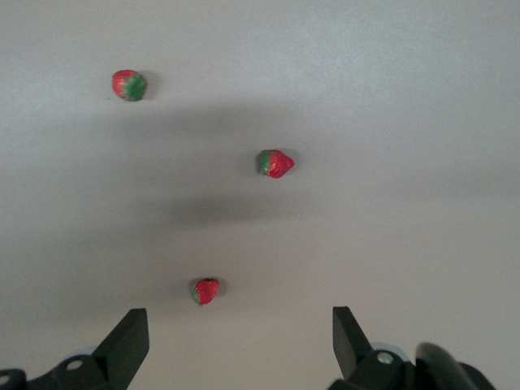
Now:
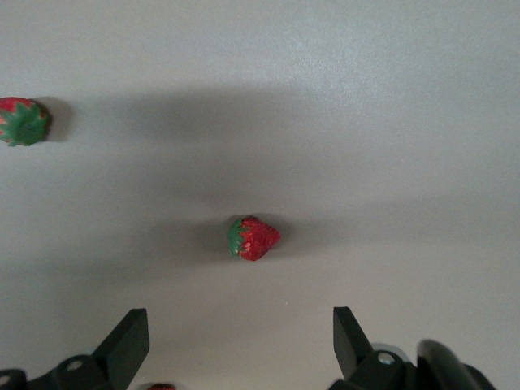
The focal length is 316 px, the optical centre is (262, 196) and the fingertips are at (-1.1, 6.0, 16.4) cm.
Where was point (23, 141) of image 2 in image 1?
[133, 98]
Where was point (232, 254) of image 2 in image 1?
[263, 173]
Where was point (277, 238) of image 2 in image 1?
[293, 164]
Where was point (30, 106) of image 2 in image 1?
[138, 75]
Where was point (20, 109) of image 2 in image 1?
[134, 76]
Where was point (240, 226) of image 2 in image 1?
[268, 154]
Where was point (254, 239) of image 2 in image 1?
[277, 160]
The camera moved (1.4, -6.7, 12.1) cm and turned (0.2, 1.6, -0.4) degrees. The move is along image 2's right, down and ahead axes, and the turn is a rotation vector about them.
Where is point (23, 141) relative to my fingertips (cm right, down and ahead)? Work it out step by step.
In image 1: (133, 98)
Lens distortion: small
Without the rotation = (133, 98) rotated by (-0.2, -1.6, 0.4) degrees = (123, 97)
Disparity in x = 123 - 23 = 100 px
Pixels from centre = 123 - 262 = -139 px
Depth = (focal length × move right - pixels from centre × move ahead) / disparity = (316 × 1.4 - (-139) × 12.1) / 100 = (442.4 - (-1681.9)) / 100 = 2124.3 / 100 = 21.2 cm
Right of the camera ≈ -16.3 cm
Down from the camera ≈ -3.7 cm
From the fingertips = (right, down, depth) - fingertips = (-16.3, -3.7, 21.2) - (-1.1, 6.0, 16.4) = (-15.2, -9.7, 4.8) cm
Would the fingertips close on that exact spot? no
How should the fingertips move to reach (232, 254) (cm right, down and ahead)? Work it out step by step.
In image 1: (263, 173)
Lens distortion: small
Without the rotation = (263, 173) rotated by (-0.2, -1.6, 0.4) degrees = (254, 174)
Disparity in y = 174 - 254 = -80 px
Pixels from centre = 174 - 196 = -22 px
Depth = (focal length × move down - pixels from centre × move ahead) / disparity = (316 × (-6.7) - (-22) × 12.1) / (-80) = (-2117.2 - (-266.2)) / (-80) = -1851 / (-80) = 23.1 cm
Right of the camera = (x - centre x) × depth / focal length = (232 - 262) × 23.1 / 316 = -2.2 cm
Down from the camera = (y - centre y) × depth / focal length = (254 - 196) × 23.1 / 316 = 4.2 cm
From the fingertips = (right, down, depth) - fingertips = (-2.2, 4.2, 23.1) - (-1.1, 6.0, 16.4) = (-1.1, -1.8, 6.7) cm
Would the fingertips close on that exact spot? no
